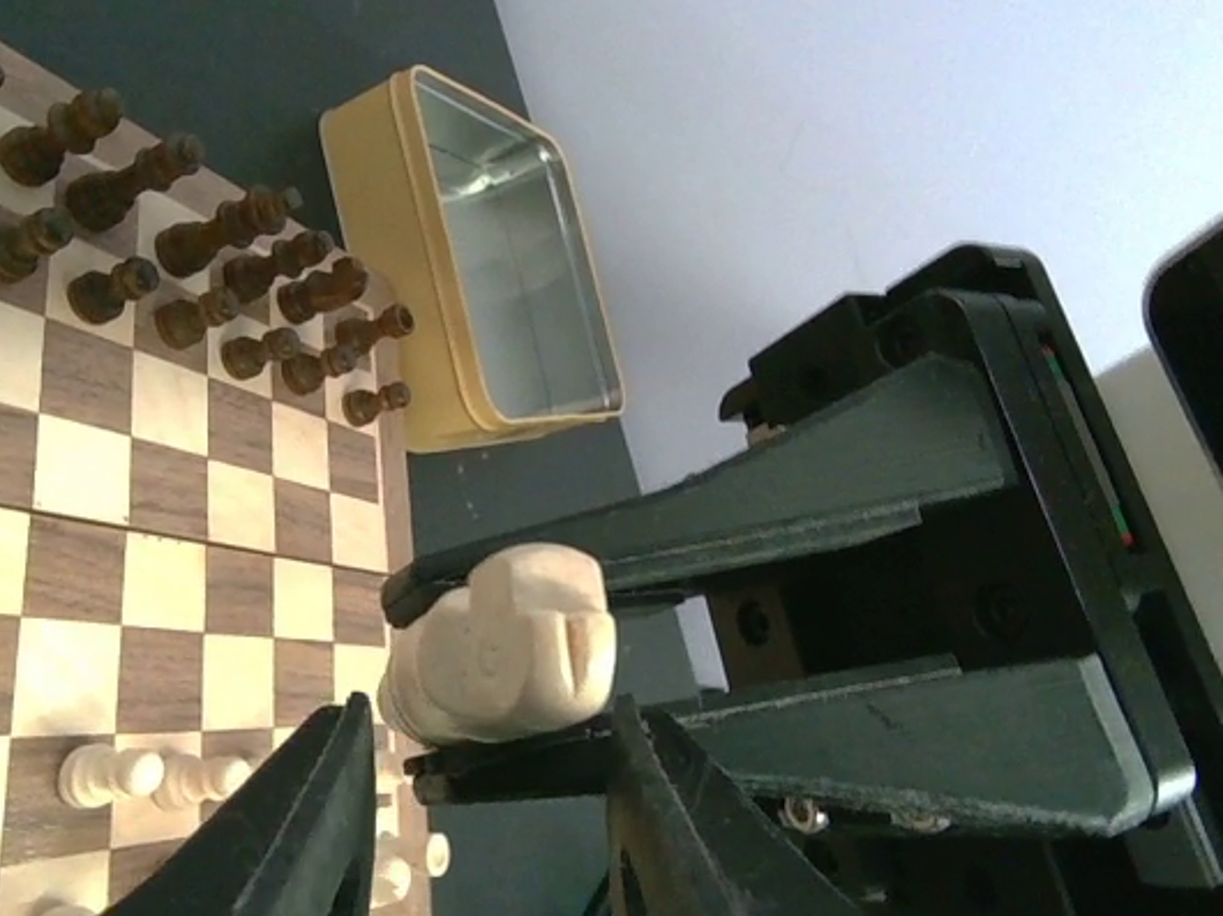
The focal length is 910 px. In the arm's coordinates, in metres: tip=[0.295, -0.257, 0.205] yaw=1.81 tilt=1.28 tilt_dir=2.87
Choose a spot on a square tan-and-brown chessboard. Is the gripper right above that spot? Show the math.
Square tan-and-brown chessboard: pixel (40, 536)
Going straight down, the gripper lands at: (493, 752)
Gap right in the image ≈ 0.038 m (as if seen from straight overhead; perspective puts the point's pixel left of the landing spot)
Gap up in the image ≈ 0.081 m
Image right, in the arm's axes = (cos(yaw), sin(yaw)) = (cos(1.81), sin(1.81)) = (-0.237, 0.972)
Image up, in the arm's axes = (-sin(yaw), cos(yaw)) = (-0.972, -0.237)
Move = gap right * image right + gap up * image up = 0.038 * (-0.237, 0.972) + 0.081 * (-0.972, -0.237) = (-0.088, 0.018) m
New position = tip + move = (0.295, -0.257) + (-0.088, 0.018) = (0.207, -0.239) m
Distance to move = sqrt((-0.088)^2 + 0.018^2) = 0.090 m
Lined up (within 0.02 m)? 0.090 >= 0.02, so no
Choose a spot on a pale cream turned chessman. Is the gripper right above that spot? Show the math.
Pale cream turned chessman: pixel (508, 658)
Going straight down, the gripper lands at: (493, 752)
Gap right in the image ≈ -0.019 m
Gap up in the image ≈ 0.004 m
Image right, in the arm's axes = (cos(yaw), sin(yaw)) = (cos(1.81), sin(1.81)) = (-0.237, 0.972)
Image up, in the arm's axes = (-sin(yaw), cos(yaw)) = (-0.972, -0.237)
Move = gap right * image right + gap up * image up = -0.019 * (-0.237, 0.972) + 0.004 * (-0.972, -0.237) = (0.001, -0.019) m
New position = tip + move = (0.295, -0.257) + (0.001, -0.019) = (0.296, -0.276) m
Distance to move = sqrt(0.001^2 + (-0.019)^2) = 0.019 m
Lined up (within 0.02 m)? 0.019 < 0.02, so yes
